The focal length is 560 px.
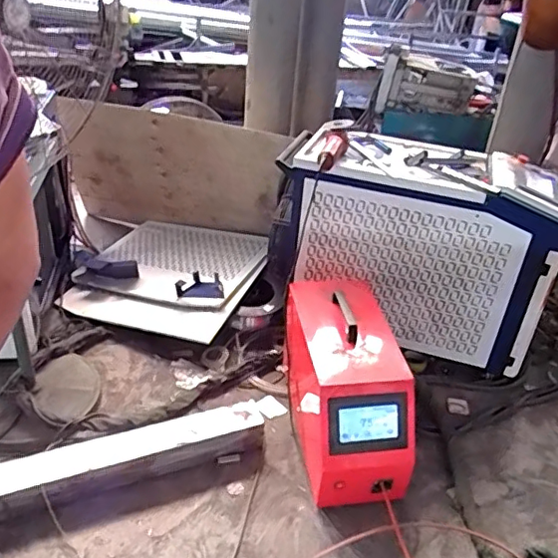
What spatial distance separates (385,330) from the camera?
170.1 cm

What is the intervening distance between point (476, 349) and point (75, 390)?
129.5 centimetres

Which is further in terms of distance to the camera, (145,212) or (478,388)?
(145,212)

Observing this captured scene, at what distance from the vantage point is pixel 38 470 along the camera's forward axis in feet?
4.732

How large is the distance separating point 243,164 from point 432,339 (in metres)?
0.998

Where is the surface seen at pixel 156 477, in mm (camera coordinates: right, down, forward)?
(-334, 544, 1533)

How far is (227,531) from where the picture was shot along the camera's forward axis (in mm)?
1428

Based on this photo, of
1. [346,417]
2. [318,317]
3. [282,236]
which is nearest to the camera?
[346,417]

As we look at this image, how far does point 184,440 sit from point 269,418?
12.19 inches

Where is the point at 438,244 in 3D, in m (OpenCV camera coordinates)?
(0.497, -0.107, 1.740)

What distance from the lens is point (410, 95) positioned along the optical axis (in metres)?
2.537

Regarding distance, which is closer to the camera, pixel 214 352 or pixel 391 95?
pixel 214 352

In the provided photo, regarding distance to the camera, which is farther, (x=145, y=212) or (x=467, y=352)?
(x=145, y=212)

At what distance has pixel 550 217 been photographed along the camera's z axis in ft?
5.309

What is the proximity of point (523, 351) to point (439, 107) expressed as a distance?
116.5 centimetres

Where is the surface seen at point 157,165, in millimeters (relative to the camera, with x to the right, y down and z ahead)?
(-516, -482, 2386)

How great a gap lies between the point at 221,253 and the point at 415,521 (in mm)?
1318

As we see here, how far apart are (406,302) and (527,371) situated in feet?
2.085

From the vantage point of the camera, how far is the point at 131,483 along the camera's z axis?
1513 millimetres

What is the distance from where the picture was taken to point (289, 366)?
1885mm

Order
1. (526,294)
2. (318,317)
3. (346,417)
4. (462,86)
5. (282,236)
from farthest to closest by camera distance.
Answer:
(462,86) → (282,236) → (526,294) → (318,317) → (346,417)

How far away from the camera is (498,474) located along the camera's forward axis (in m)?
1.638

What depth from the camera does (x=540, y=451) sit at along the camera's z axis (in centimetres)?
172.8
